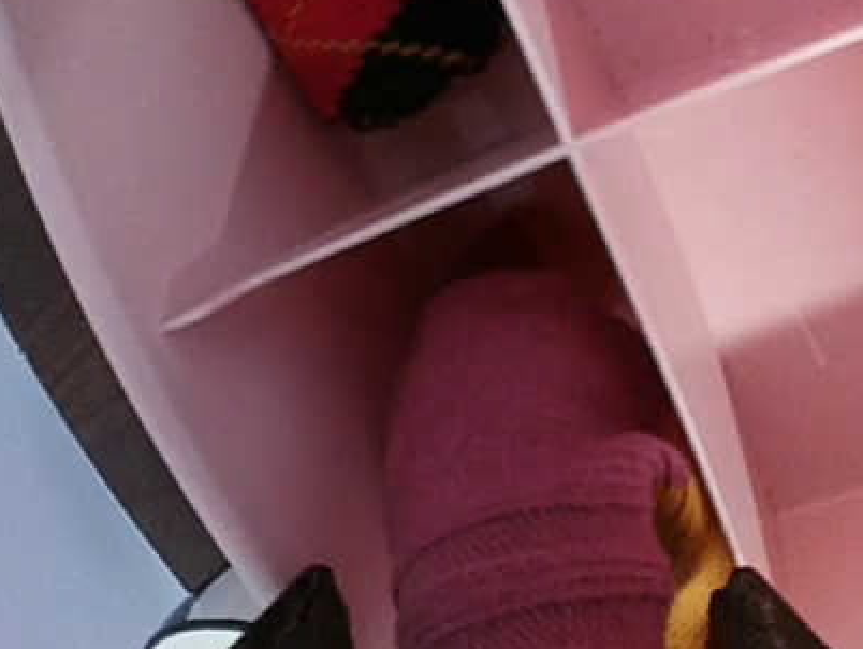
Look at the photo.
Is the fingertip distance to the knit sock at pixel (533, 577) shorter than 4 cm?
yes
